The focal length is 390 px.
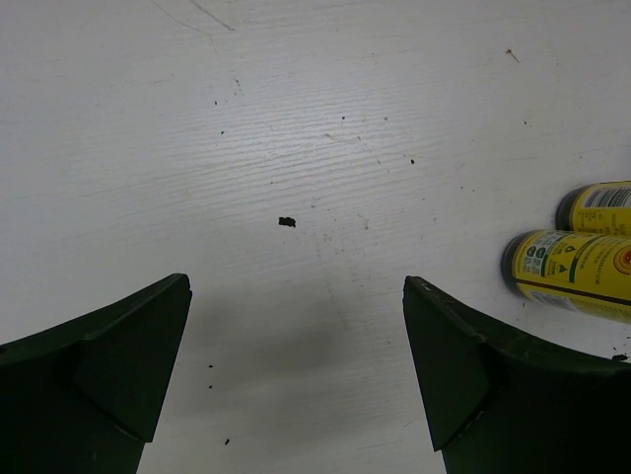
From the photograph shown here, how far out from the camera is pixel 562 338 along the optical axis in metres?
0.248

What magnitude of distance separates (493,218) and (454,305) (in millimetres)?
155

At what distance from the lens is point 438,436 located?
0.362 feet

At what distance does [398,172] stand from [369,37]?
0.084 m

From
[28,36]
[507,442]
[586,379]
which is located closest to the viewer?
[586,379]

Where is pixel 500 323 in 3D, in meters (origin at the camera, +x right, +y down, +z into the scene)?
(0.048, 0.021, 0.096)

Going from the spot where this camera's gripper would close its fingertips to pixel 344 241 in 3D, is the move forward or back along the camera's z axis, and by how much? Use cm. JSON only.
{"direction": "forward", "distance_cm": 8.8}

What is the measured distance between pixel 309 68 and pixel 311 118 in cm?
3.0

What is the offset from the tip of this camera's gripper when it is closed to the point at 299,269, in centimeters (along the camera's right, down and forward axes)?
(0.0, 0.0, 8.7)

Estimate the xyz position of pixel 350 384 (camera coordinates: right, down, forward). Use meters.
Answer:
(0.026, 0.090, 0.241)

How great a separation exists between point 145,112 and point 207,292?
113 mm

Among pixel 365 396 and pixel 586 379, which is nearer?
pixel 586 379

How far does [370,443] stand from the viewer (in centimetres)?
24.3

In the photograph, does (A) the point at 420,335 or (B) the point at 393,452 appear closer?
(A) the point at 420,335

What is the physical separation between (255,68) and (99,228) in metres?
0.133

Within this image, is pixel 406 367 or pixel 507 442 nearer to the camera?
pixel 507 442

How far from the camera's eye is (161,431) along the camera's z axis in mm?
236

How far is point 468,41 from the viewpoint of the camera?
237 millimetres

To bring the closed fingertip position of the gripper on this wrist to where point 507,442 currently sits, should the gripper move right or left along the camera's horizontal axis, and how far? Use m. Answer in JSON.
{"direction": "right", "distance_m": 0.043}

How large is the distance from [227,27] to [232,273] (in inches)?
5.75

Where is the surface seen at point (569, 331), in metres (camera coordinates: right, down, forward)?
(0.169, 0.059, 0.248)

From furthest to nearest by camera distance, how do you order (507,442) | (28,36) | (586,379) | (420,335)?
(28,36), (420,335), (507,442), (586,379)

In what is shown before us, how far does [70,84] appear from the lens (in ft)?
0.735

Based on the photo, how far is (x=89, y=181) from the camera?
22.7 cm

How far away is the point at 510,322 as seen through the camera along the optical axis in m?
0.246

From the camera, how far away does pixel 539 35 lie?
9.41 inches

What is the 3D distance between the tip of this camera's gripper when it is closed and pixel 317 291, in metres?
0.090
